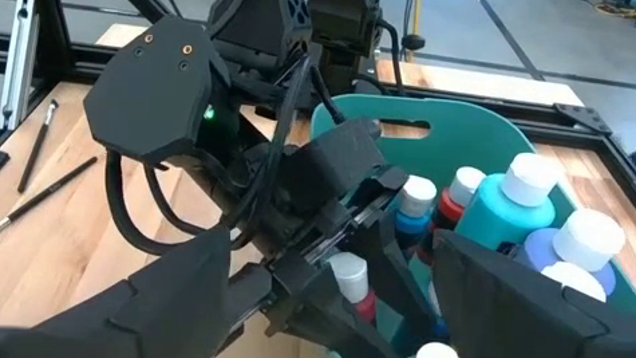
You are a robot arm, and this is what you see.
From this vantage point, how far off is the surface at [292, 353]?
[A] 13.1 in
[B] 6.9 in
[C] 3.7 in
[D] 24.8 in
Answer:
A
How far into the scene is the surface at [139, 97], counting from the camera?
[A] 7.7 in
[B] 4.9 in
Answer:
A
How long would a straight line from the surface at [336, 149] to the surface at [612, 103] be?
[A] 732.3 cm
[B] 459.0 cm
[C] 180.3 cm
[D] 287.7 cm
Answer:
D
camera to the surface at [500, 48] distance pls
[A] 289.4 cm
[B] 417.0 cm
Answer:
A
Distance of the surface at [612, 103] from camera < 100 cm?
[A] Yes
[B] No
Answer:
B
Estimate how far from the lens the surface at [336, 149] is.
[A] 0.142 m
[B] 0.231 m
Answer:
B
